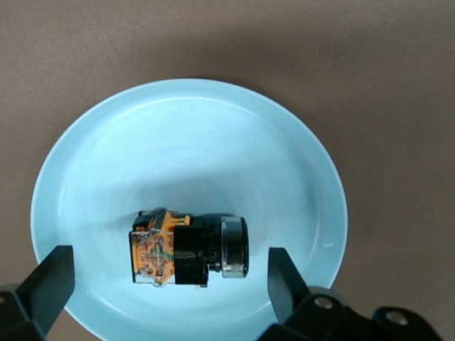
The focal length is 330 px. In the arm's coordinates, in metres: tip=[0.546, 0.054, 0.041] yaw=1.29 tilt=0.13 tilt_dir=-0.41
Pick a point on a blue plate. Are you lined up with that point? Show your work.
Blue plate: pixel (113, 154)
Going straight down, the gripper lands at: (173, 247)
Gap right in the image ≈ -0.036 m
Gap up in the image ≈ 0.047 m
Image right, in the arm's axes = (cos(yaw), sin(yaw)) = (cos(1.29), sin(1.29)) = (0.277, 0.961)
Image up, in the arm's axes = (-sin(yaw), cos(yaw)) = (-0.961, 0.277)
Move = gap right × image right + gap up × image up = -0.036 × (0.277, 0.961) + 0.047 × (-0.961, 0.277) = (-0.055, -0.022) m
Target = tip + move = (0.546, 0.054) + (-0.055, -0.022) = (0.491, 0.032) m
Length of the move = √((-0.055)² + (-0.022)²) = 0.059 m
Lined up (within 0.02 m)? 0.059 ≥ 0.02, so no
